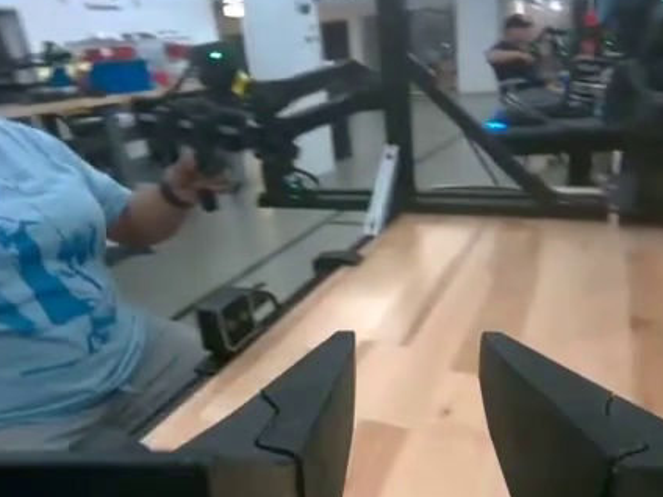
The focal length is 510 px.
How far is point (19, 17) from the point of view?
330.5 centimetres

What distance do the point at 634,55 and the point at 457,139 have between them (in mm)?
324

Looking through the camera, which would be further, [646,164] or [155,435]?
[646,164]

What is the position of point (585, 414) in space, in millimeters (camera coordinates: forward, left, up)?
(66, -35, -23)

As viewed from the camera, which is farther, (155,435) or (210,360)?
(210,360)

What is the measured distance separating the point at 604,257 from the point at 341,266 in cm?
30.6

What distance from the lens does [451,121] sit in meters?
0.79

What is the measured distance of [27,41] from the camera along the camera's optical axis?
10.940ft

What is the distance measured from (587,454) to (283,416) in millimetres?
39

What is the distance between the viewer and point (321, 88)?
88.7cm

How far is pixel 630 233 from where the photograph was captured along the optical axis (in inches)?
24.15

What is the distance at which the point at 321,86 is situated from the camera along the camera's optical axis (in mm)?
886

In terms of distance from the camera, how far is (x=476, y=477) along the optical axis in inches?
11.38

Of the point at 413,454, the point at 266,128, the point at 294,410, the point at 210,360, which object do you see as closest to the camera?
the point at 294,410

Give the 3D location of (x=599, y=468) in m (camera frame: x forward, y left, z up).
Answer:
(0.058, -0.033, -0.027)

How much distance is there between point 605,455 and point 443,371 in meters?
0.34

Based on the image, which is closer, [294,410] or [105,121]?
[294,410]

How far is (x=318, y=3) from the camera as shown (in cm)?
347.3

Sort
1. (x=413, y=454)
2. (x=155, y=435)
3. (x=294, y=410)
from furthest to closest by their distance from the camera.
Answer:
1. (x=155, y=435)
2. (x=413, y=454)
3. (x=294, y=410)

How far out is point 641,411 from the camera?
6.6 cm

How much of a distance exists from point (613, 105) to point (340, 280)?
343 mm

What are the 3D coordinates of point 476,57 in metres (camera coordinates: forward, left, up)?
(3.038, -0.875, 1.154)

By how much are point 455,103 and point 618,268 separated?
0.34m
